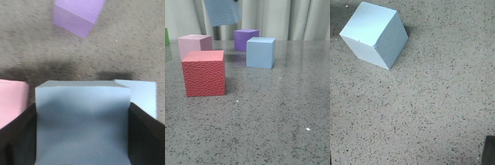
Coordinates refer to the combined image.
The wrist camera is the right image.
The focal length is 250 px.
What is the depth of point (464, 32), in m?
0.360
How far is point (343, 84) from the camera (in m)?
0.374
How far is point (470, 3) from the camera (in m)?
0.379
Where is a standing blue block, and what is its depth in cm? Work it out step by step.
Position in the image: (375, 33)
Edge pixels: (350, 18), (402, 49)
Size in the image = sqrt((402 - 350)^2 + (49 - 18)^2) = 61 px
Actual size ≈ 8.3 cm
Distance = focal length * actual size / size in the image = 250 * 8.3 / 61 = 34.0 cm
